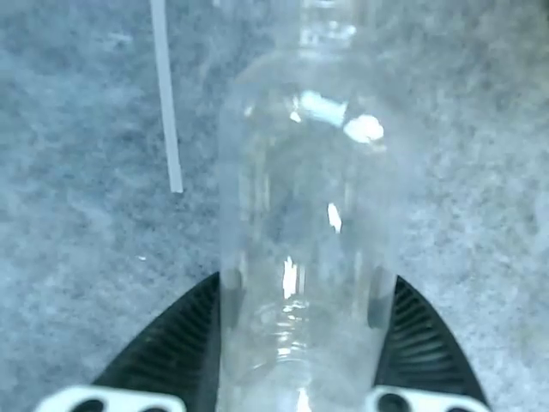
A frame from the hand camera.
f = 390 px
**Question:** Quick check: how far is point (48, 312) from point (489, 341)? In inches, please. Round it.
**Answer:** 6 in

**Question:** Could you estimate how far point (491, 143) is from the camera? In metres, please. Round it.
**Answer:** 0.12 m

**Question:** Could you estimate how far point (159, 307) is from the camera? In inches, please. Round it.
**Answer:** 5 in

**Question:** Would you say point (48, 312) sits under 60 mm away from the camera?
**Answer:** no

